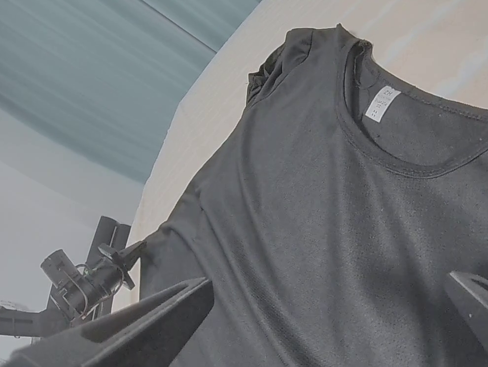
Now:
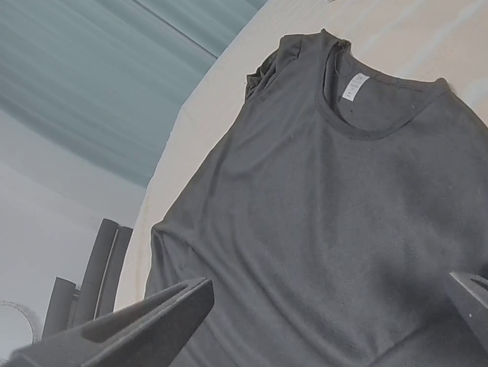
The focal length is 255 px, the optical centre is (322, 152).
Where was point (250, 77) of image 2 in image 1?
[252, 76]
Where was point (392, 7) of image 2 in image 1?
[422, 3]
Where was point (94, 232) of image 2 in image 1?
[93, 230]
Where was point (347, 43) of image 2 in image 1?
[368, 45]
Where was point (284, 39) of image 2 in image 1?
[291, 33]
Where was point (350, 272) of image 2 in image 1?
[386, 352]
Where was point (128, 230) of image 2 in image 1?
[126, 228]
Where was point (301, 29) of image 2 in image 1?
[311, 22]
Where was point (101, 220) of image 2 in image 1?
[99, 217]
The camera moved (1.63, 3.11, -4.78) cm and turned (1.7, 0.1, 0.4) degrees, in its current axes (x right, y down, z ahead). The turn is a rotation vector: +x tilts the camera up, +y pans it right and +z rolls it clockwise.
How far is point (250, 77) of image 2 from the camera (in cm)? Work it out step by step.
Same point in image 1: (252, 76)
Lens distortion: small
Without the rotation = (252, 76) rotated by (-1.7, -0.1, -0.4) degrees = (252, 85)
Parallax in y = 85 - 77 = 8 px, too small to triangulate
Depth by eye ≈ 46.8 cm
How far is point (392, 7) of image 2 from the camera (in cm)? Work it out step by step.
Same point in image 1: (422, 3)
Lens distortion: too large to triangulate
Depth by eye ≈ 28.5 cm
